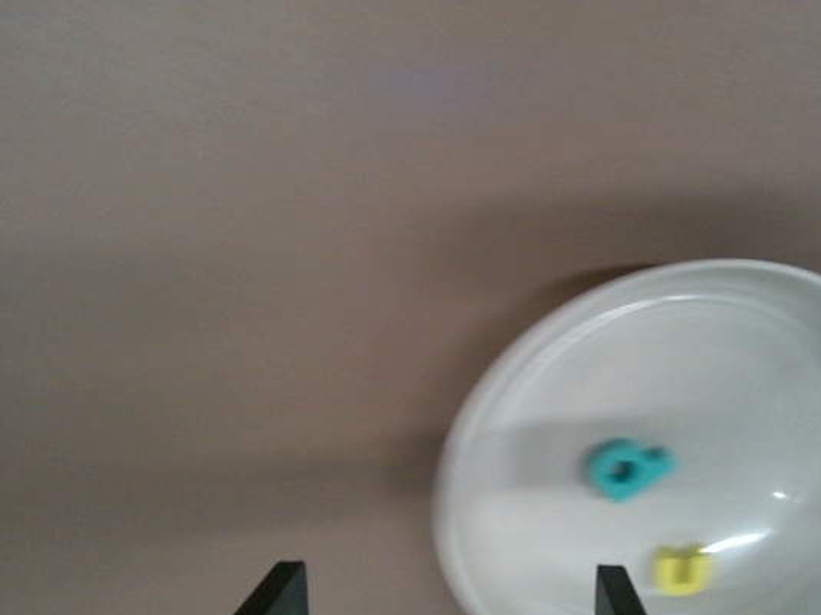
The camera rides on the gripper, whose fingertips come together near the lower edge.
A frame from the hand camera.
The beige plate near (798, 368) is located 16.2 centimeters from the end effector's fingertips.
